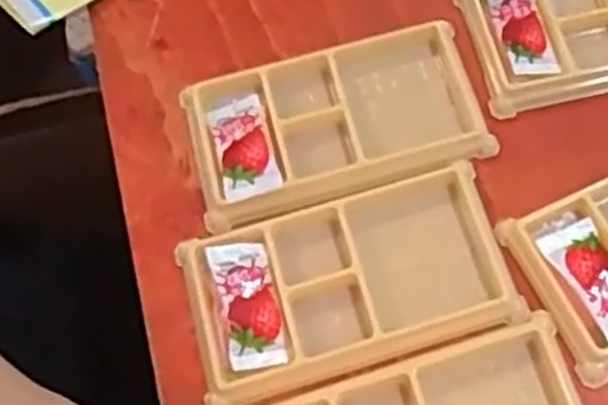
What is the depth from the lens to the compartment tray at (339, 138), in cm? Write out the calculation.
Edges: (196, 162), (474, 90)
Actual size across the line of sight ≈ 13.7 cm
Apparent size = √((474 - 196)² + (162 - 90)²) = 287 px
Focal length ≈ 880 px
Depth = focal length × actual size / apparent size = 880 × 13.7 / 287 = 42.0 cm
